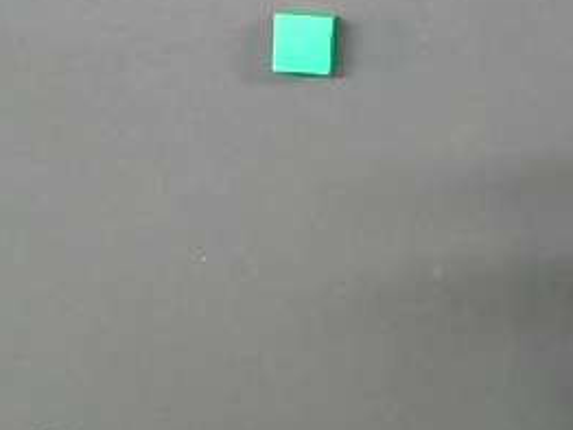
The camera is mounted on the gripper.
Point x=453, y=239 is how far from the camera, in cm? Its depth is about 56.8 cm.
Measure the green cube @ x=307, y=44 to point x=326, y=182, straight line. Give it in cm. Close to 9.6 cm.
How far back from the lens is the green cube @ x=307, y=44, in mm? Its depth is about 521 mm.
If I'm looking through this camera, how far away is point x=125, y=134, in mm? Close to 573 mm.
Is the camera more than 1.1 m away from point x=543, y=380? no
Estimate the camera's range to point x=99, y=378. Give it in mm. Maybe 627 mm.
